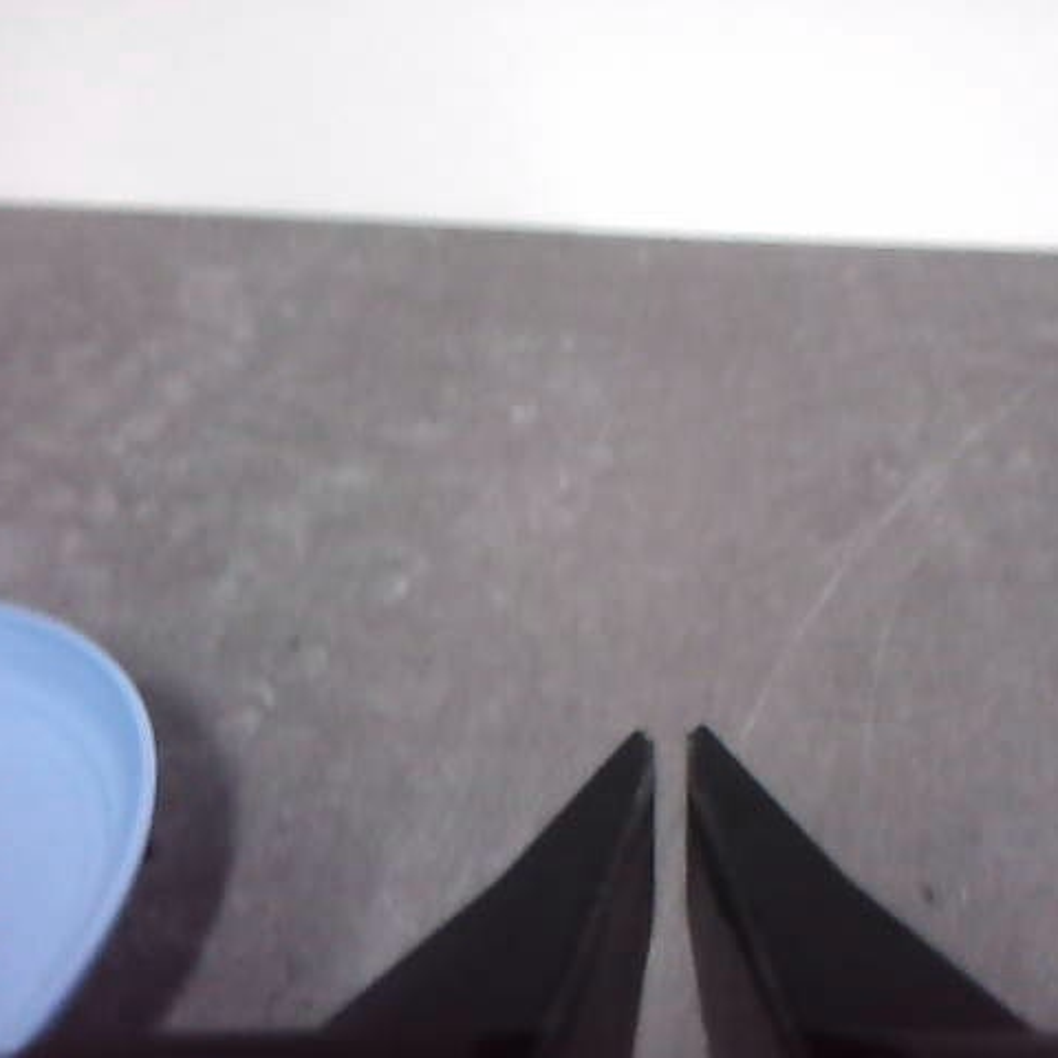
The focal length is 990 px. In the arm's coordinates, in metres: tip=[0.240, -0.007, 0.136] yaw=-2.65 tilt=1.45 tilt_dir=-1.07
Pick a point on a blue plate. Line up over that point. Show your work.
Blue plate: pixel (31, 814)
Spot straight below the gripper: below the picture
Error right in the picture ≈ -0.166 m
Error up in the picture ≈ 0.098 m
Picture right, in the arm's axes = (cos(yaw), sin(yaw)) = (cos(-2.65), sin(-2.65)) = (-0.882, -0.472)
Picture up, in the arm's axes = (-sin(yaw), cos(yaw)) = (0.472, -0.882)
Move = error right × picture right + error up × picture up = -0.166 × (-0.882, -0.472) + 0.098 × (0.472, -0.882) = (0.193, -0.008) m
Target = tip + move = (0.240, -0.007) + (0.193, -0.008) = (0.433, -0.015) m
Distance to move = √(0.193² + (-0.008)²) = 0.193 m
Already lined up (within 0.02 m)? 0.193 ≥ 0.02, so no
